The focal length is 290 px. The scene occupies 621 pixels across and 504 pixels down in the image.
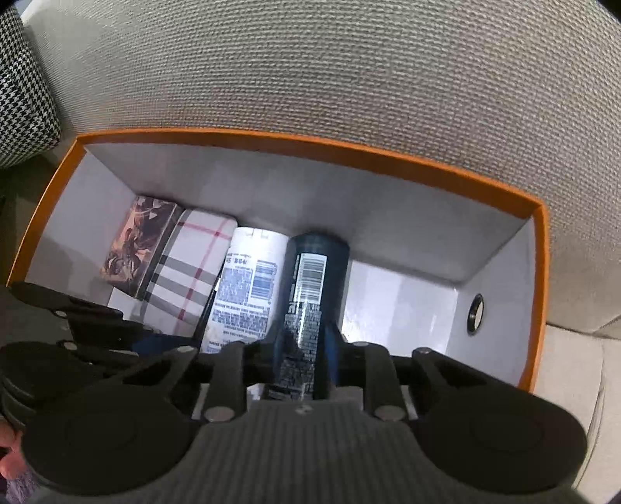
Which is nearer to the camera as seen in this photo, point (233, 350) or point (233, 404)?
point (233, 404)

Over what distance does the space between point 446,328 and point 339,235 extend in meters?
0.103

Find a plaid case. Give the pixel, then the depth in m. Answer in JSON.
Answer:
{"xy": [190, 267], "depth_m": 0.195}

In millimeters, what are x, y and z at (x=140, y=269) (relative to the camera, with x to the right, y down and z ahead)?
(-129, 5, 197)

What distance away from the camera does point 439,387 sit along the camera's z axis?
0.064 meters

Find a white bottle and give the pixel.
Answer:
(248, 283)

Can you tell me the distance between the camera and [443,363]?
3.09 inches

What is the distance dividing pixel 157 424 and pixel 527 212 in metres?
0.150

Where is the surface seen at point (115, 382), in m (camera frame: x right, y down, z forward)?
(-0.052, 0.033, 0.061)

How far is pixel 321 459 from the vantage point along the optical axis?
0.141 feet

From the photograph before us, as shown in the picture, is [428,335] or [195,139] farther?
[428,335]

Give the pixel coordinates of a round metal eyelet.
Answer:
(476, 315)

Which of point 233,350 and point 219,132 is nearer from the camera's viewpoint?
point 233,350

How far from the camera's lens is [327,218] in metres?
0.166

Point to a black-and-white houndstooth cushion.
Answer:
[19,85]

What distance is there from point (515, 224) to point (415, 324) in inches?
4.01

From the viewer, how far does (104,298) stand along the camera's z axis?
21.2 cm

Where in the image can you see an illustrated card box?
[137, 242]

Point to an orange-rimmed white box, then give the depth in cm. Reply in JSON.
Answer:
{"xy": [349, 155], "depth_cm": 11.2}

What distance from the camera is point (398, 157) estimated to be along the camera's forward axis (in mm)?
103

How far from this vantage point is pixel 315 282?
0.546 ft

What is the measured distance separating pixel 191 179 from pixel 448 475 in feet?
0.633

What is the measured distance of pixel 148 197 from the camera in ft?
0.717
